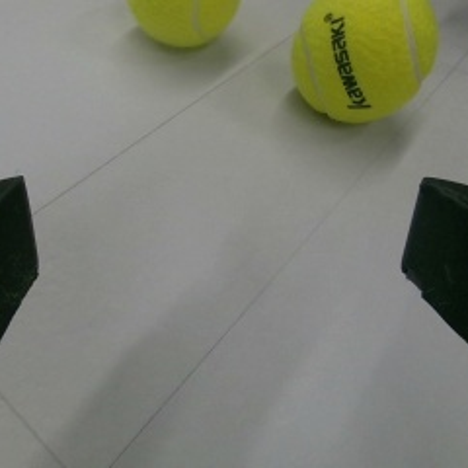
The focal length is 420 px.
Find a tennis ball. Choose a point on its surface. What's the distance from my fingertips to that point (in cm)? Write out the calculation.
Where the fingertips would meet: pixel (211, 215), depth ≈ 10.8 cm
Tennis ball: pixel (363, 53), depth ≈ 18.2 cm
Ahead = object depth - fingertip depth = 18.2 - 10.8 = 7.4 cm
Right of the fingertips ≈ 6.9 cm
Down from the fingertips ≈ -7.3 cm
Distance = √(ahead² + right² + down²) = √(7.4² + 6.9² + (-7.3)²) = 12.5 cm
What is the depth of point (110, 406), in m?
0.137
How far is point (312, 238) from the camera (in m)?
0.180
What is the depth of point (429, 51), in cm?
18.6
